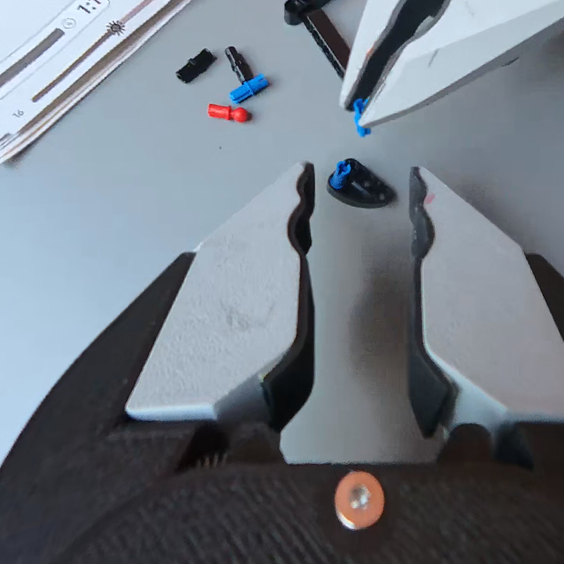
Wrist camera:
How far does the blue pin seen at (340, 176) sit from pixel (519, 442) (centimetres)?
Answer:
11.5cm.
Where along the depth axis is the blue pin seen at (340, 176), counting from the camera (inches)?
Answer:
6.1in.
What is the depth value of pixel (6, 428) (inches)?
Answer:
6.2in.
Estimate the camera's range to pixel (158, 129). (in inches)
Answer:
6.5in.
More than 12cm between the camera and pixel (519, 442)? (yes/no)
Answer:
No.
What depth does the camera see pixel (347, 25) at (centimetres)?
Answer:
16.6cm.
